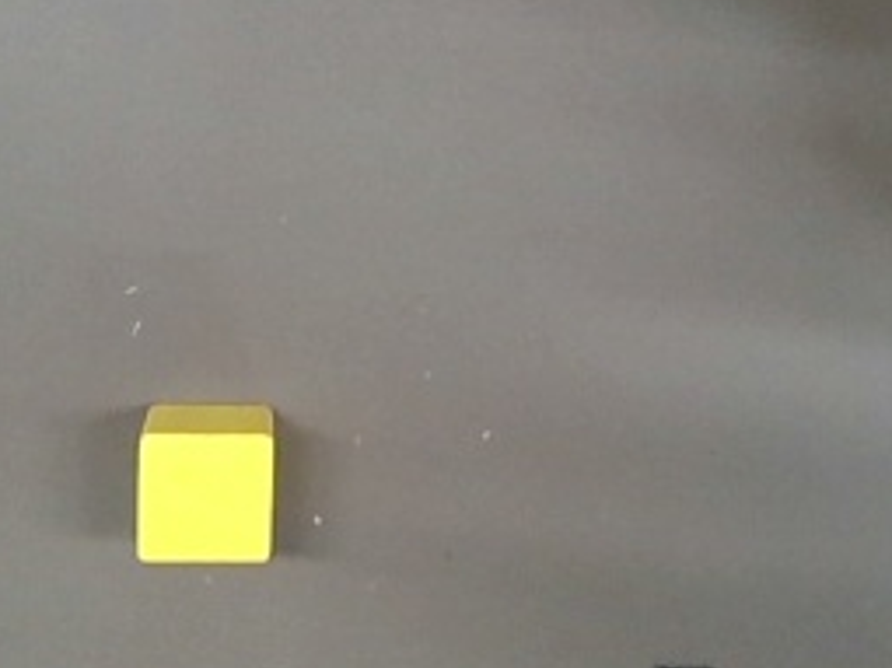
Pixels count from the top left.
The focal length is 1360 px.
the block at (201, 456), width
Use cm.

4.9 cm

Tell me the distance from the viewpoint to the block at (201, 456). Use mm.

498 mm

